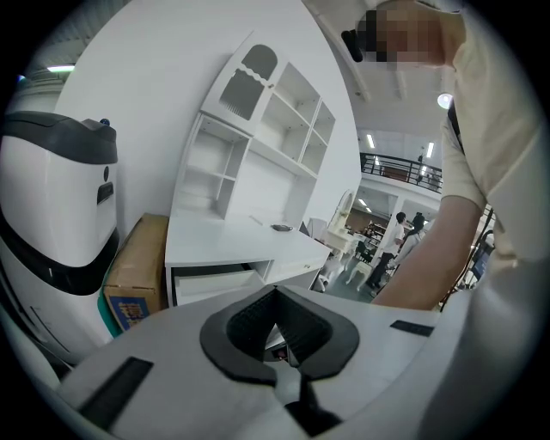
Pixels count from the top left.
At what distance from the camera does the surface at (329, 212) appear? 202.9 centimeters
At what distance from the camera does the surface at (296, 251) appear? 69.8 centimeters
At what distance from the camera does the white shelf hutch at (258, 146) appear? 76.1 centimeters
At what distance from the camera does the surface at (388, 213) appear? 450.0 centimeters
